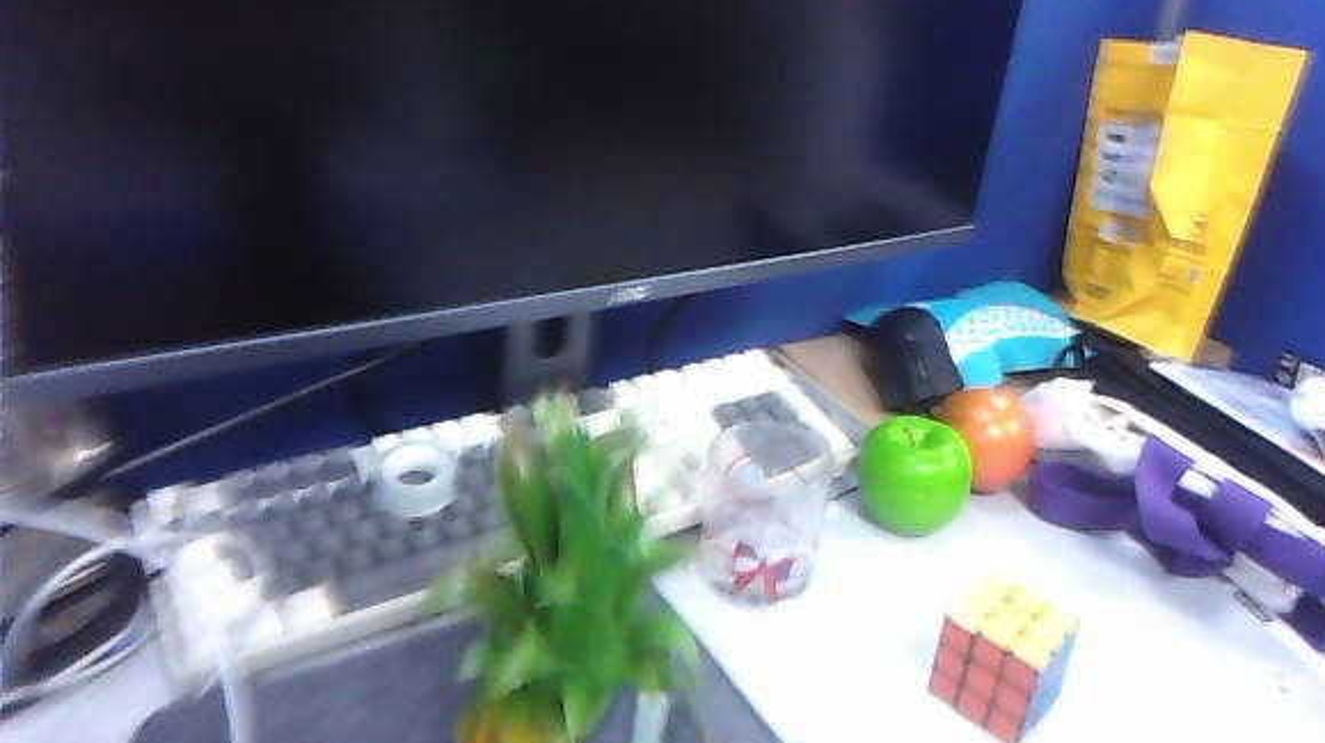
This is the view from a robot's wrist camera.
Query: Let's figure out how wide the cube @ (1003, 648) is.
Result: 7.5 cm
